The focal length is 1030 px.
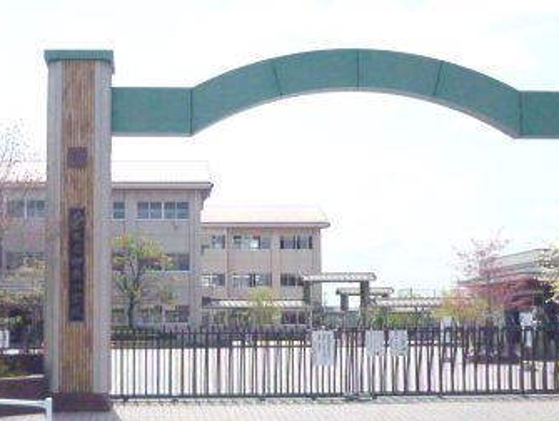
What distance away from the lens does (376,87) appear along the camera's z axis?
1969cm

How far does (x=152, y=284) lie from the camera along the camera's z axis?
53.3 metres

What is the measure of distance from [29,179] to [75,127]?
2807mm

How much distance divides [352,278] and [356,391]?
99.3 ft

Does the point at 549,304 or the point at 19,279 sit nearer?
the point at 19,279

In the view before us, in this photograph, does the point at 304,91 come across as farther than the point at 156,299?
No

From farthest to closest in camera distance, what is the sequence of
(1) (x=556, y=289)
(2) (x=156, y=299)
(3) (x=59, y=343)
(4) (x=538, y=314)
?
1. (2) (x=156, y=299)
2. (4) (x=538, y=314)
3. (1) (x=556, y=289)
4. (3) (x=59, y=343)

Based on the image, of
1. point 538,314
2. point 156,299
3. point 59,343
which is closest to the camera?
point 59,343

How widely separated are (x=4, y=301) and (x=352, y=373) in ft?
23.5

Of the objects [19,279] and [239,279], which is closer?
[19,279]

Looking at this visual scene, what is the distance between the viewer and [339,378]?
79.1ft

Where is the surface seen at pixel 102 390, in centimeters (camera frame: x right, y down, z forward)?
(-306, 311, 1781)

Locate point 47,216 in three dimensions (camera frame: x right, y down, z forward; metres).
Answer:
(-4.10, 0.11, 18.04)

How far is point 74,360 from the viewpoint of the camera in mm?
17753

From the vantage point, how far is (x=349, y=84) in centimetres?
1955

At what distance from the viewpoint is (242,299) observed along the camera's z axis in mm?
69110

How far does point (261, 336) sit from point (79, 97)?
6.44m

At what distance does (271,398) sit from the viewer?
64.8 feet

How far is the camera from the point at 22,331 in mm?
20394

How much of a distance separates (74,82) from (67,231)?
2.70m

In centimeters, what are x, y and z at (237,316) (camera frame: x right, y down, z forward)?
(-252, 635, 6225)

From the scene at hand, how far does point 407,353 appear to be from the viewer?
2072cm

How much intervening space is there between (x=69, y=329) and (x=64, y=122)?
3689mm
